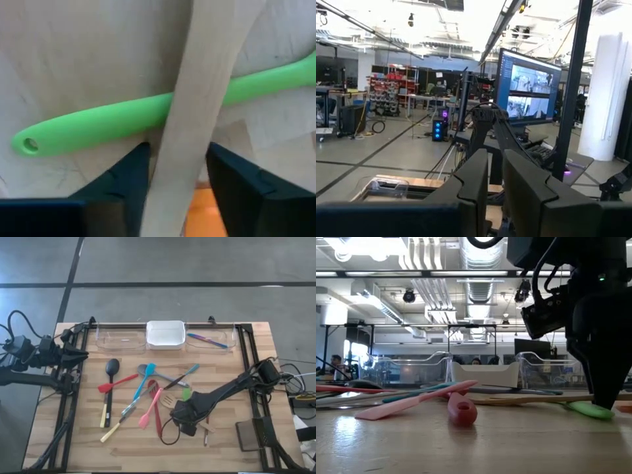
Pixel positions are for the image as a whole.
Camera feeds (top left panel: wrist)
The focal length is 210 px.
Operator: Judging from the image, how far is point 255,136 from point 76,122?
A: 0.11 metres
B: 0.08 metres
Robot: B
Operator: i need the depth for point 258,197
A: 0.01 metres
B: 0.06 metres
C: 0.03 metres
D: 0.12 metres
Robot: B
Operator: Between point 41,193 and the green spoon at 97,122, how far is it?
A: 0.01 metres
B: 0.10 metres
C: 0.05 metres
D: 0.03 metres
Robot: C
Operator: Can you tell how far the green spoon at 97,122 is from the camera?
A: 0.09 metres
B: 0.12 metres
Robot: A
